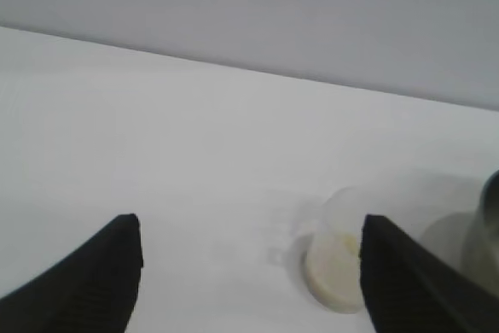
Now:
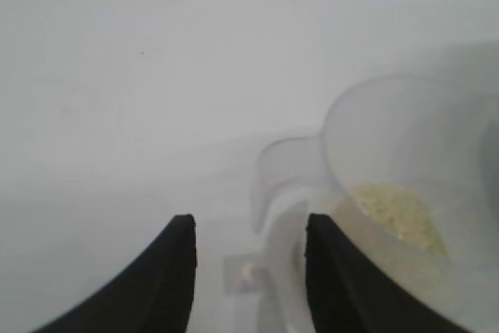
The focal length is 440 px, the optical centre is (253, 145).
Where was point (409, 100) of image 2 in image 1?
[397, 196]
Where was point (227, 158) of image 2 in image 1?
[282, 200]
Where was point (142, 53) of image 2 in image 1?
[248, 124]
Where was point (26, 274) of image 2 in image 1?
[178, 228]
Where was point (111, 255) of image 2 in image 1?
[216, 232]
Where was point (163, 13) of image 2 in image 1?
[264, 100]
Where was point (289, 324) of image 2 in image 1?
[293, 289]
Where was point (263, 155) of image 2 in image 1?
[301, 204]
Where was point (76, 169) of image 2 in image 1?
[205, 184]
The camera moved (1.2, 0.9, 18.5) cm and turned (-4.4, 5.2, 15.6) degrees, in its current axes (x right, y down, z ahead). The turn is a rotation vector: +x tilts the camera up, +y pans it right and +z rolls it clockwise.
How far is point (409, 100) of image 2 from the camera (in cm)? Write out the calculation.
Same point in image 1: (397, 196)
Lens distortion: small
Corrected for the turn = (397, 196) rotated by (4.4, -5.2, -15.6) degrees = (358, 127)
Parallax in x = 358 - 409 = -51 px
Pixels from centre = 358 - 253 = 105 px
Depth = (focal length * move right - pixels from centre * move ahead) / parallax = (440 * 1.2 - 105 * 18.5) / (-51) = (528 - 1942.5) / (-51) = -1414.5 / (-51) = 27.7 cm
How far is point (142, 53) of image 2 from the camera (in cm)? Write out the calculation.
Same point in image 1: (248, 124)
Lens distortion: small
Corrected for the turn = (248, 124) rotated by (4.4, -5.2, -15.6) degrees = (198, 98)
Parallax in x = 198 - 142 = 56 px
Pixels from centre = 198 - 253 = -55 px
Depth = (focal length * move right - pixels from centre * move ahead) / parallax = (440 * 1.2 - (-55) * 18.5) / 56 = (528 - (-1017.5)) / 56 = 1545.5 / 56 = 27.6 cm
